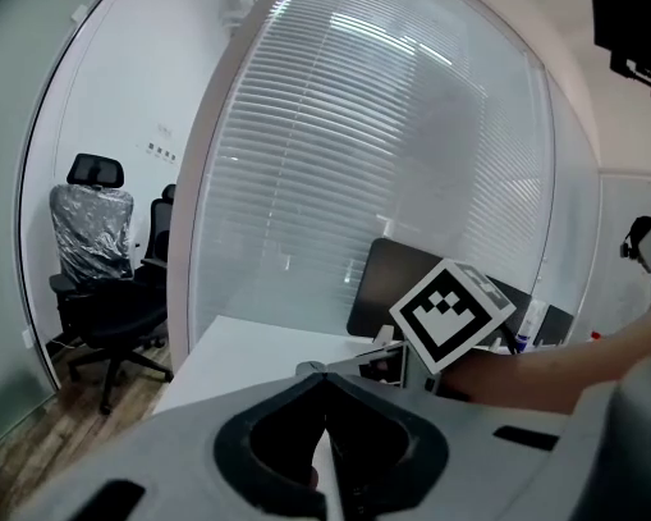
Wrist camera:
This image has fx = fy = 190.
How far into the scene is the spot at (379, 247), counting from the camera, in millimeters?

410

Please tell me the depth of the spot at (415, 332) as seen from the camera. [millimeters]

136

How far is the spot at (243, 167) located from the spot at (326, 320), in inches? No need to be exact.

16

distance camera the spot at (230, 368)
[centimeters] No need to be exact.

26

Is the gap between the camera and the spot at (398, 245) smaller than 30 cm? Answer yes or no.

No.

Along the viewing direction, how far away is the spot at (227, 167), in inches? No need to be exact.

15

